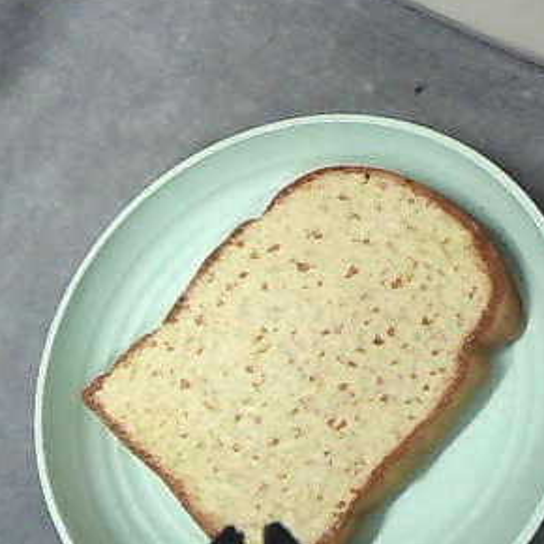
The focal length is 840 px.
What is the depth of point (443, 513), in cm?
27.8
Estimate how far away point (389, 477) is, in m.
0.270
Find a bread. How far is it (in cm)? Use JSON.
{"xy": [319, 353], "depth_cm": 29.3}
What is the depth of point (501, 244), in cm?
29.2
